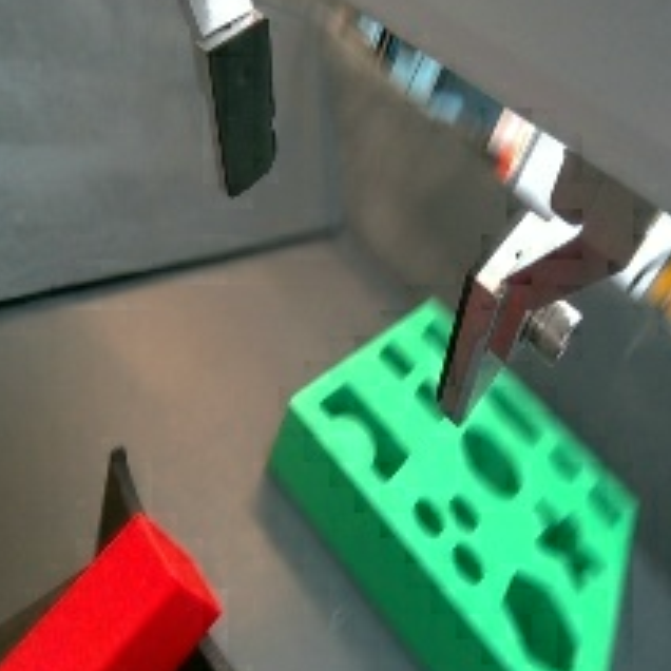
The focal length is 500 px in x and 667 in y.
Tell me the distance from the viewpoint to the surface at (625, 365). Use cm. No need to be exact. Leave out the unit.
49

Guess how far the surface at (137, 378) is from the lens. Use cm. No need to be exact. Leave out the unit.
35

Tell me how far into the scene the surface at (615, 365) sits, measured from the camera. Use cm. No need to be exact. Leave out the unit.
49

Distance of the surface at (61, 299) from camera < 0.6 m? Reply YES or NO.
YES

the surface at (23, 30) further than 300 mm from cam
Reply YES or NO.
YES

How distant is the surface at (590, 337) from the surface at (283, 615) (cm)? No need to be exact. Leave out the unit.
38

